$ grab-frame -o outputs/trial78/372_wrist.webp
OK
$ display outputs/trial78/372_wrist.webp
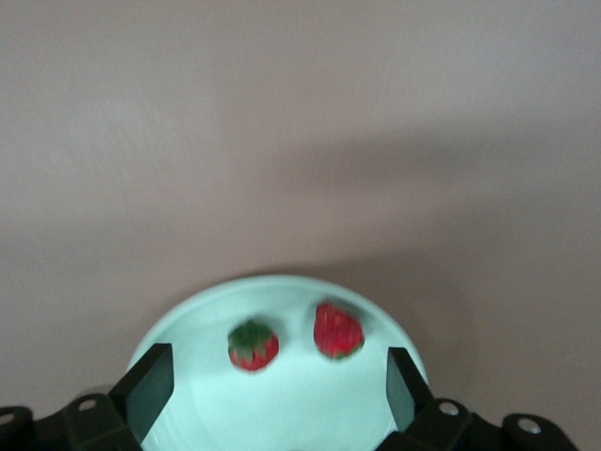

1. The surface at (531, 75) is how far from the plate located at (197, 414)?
They're about 12.3 inches apart.
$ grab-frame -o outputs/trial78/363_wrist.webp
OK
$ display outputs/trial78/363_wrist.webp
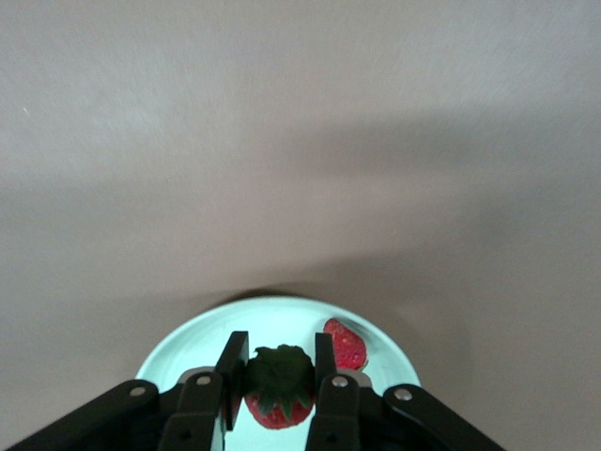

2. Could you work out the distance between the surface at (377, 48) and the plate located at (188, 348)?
roughly 8.8 inches
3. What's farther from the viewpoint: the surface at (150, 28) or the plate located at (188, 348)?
That's the plate located at (188, 348).
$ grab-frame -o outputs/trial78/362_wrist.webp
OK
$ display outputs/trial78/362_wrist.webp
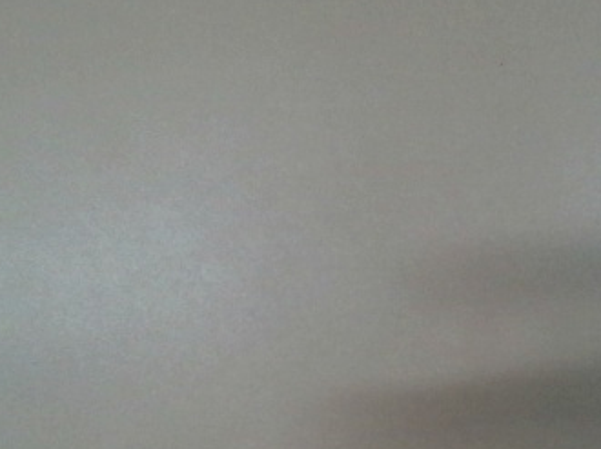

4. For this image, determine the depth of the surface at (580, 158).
Roughly 14.2 inches.
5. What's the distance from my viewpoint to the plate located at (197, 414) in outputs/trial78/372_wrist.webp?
Close to 10.1 inches.
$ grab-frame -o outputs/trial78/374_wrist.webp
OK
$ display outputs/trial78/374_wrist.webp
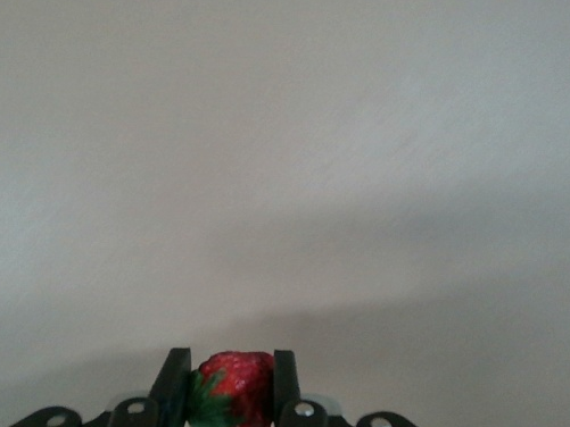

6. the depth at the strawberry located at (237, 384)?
It's 5.3 inches away.
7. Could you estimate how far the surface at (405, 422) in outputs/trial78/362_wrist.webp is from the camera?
Close to 14.3 inches.
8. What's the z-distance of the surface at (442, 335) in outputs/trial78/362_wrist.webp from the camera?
14.3 inches.
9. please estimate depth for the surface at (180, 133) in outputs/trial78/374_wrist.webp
Depth: 9.0 inches.
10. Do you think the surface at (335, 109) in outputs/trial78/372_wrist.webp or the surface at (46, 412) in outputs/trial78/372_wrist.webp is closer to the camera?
The surface at (335, 109) in outputs/trial78/372_wrist.webp, it seems.
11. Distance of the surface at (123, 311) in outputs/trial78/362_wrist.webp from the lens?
I'd say 15.1 inches.
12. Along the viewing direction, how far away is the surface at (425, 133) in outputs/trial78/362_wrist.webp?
That's 14.6 inches.
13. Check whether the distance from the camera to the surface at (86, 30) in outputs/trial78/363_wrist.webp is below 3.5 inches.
no
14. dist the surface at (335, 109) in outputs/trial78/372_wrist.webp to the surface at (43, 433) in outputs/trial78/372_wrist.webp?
Roughly 7.7 inches.
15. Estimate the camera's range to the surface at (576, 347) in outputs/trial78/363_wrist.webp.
10.4 inches or so.
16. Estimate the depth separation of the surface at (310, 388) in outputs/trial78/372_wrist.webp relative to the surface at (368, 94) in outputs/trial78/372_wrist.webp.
That's about 1.5 inches.
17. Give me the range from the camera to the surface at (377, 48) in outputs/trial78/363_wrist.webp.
It's 8.1 inches away.
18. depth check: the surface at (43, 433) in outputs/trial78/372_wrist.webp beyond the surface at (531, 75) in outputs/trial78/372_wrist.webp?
no
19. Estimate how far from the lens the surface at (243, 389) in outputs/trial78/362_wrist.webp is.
That's 14.7 inches.
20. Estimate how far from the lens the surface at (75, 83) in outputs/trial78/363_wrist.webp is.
8.1 inches or so.
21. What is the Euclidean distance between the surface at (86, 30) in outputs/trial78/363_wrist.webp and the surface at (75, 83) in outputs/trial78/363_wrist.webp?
The distance is about 1.1 inches.
